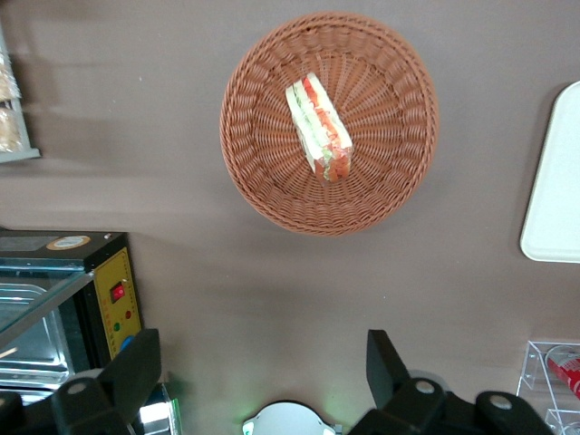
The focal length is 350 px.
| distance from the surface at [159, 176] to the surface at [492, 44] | 20.7 in |
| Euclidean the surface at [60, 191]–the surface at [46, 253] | 5.1 in |
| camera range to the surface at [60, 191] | 23.6 in |
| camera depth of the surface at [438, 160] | 20.7 in |
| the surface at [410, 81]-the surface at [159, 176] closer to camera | the surface at [410, 81] |
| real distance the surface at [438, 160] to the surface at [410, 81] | 5.2 in |
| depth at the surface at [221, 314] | 25.6 in |
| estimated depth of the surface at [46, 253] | 20.6 in |
